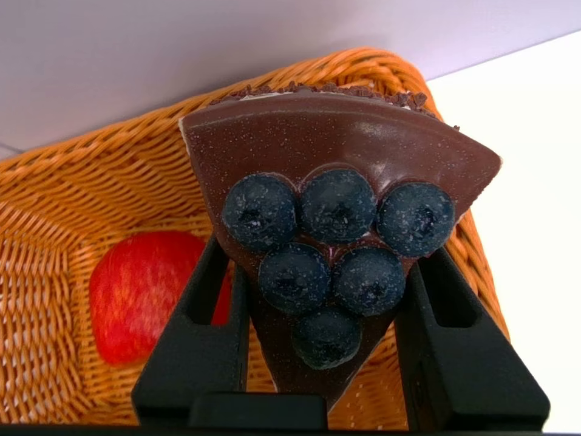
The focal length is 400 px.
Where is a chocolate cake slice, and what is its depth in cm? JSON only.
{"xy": [343, 180], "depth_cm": 7.6}
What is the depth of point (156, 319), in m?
0.19
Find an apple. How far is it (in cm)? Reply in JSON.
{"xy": [141, 272], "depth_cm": 19.4}
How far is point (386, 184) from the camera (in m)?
0.08
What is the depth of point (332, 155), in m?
0.08
